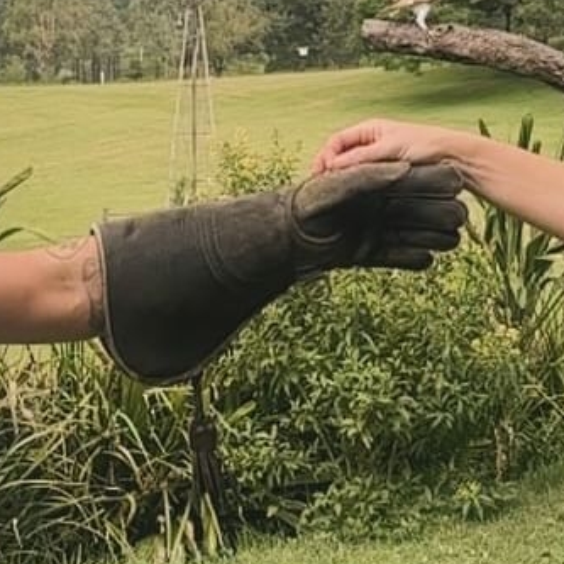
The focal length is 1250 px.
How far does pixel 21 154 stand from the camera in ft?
36.4

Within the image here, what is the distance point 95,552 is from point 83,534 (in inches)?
2.5

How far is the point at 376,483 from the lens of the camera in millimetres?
3532

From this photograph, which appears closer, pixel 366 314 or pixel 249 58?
pixel 366 314

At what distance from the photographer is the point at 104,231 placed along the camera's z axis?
1315 mm

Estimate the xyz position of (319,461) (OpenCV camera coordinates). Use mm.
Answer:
(107, 516, 3584)

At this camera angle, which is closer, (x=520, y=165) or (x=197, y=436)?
(x=520, y=165)

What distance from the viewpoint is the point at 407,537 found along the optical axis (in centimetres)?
348

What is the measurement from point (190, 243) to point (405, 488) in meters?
2.41

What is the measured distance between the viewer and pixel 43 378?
355 centimetres

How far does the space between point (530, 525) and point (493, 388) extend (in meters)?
0.41

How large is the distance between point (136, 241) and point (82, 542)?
236cm

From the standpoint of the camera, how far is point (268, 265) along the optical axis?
1.34m

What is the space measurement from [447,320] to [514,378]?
0.36 metres

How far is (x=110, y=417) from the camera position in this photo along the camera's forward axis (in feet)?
11.6

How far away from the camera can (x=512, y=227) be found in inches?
162

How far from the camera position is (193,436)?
132 inches

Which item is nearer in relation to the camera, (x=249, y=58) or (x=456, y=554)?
(x=456, y=554)

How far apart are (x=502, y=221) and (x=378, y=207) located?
279 cm

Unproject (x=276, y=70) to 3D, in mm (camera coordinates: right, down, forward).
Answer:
(-68, -2707, 16017)

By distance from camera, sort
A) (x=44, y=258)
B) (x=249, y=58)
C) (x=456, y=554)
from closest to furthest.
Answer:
(x=44, y=258) → (x=456, y=554) → (x=249, y=58)

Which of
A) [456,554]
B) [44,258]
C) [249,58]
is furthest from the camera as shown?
[249,58]

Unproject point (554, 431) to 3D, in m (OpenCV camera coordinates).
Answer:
(0.87, 0.47, 4.00)
